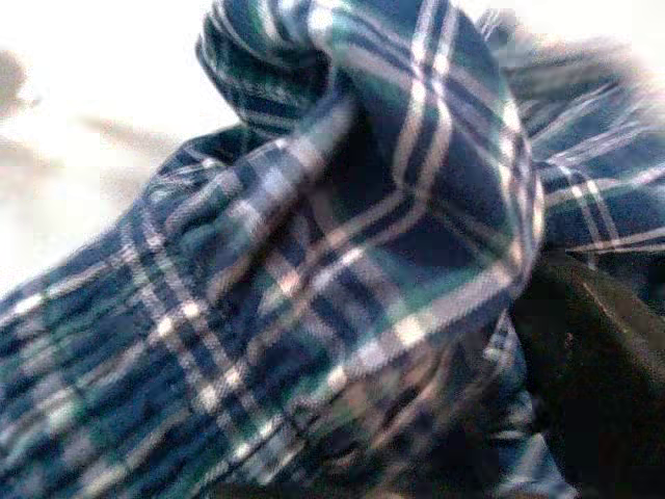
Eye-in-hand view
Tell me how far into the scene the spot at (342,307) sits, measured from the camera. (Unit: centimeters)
Approx. 6.8 centimeters.
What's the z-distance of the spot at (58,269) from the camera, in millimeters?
Approx. 83 millimeters.
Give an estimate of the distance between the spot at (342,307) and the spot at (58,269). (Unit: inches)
Approx. 2.3 inches.
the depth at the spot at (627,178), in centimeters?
Approx. 8.1 centimeters.
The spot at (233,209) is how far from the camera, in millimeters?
Approx. 72 millimeters.
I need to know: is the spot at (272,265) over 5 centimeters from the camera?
Yes.
